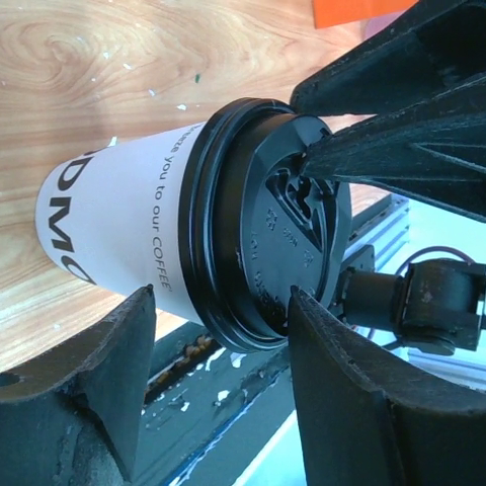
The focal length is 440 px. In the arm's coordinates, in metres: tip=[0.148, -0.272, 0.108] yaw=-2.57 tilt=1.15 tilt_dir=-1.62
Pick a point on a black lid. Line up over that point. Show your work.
Black lid: at (265, 223)
Where the gripper would land: (220, 298)
Error right in the picture ≈ 0.001 m
Error up in the picture ≈ 0.026 m
Picture right, in the arm's axes = (cos(yaw), sin(yaw)) = (cos(-2.57), sin(-2.57)) = (-0.841, -0.541)
Picture up, in the arm's axes = (-sin(yaw), cos(yaw)) = (0.541, -0.841)
Move = error right × picture right + error up × picture up = 0.001 × (-0.841, -0.541) + 0.026 × (0.541, -0.841) = (0.013, -0.022) m
Target = tip + move = (0.148, -0.272) + (0.013, -0.022) = (0.161, -0.294) m
Length of the move = √(0.013² + (-0.022)²) = 0.026 m
Lined up before the move (within 0.02 m)? 0.026 ≥ 0.02, so no
